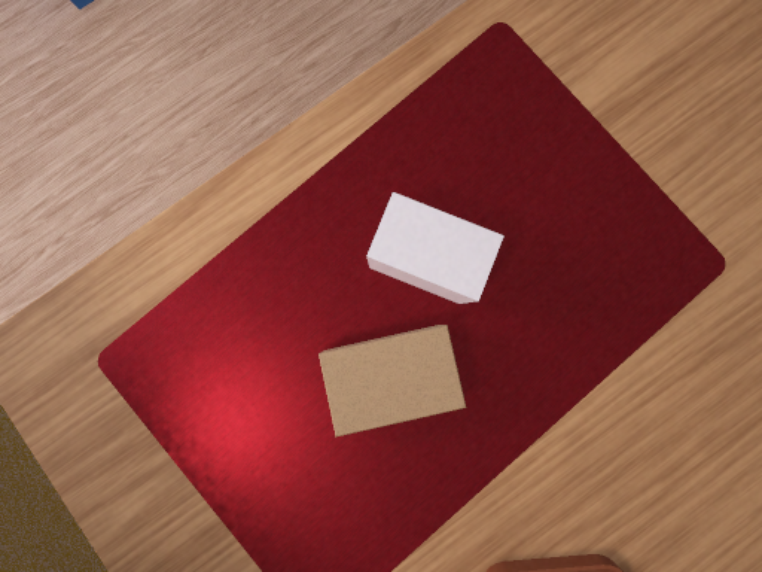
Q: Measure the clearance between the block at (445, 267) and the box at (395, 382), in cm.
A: Around 2.1 cm.
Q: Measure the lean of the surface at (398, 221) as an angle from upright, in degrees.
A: Around 90 degrees.
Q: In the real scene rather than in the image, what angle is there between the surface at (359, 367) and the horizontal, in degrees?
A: Around 0 degrees.
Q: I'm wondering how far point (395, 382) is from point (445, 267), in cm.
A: Around 9.4 cm.
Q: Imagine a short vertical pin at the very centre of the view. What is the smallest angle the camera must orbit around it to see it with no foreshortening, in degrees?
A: Around 86 degrees.
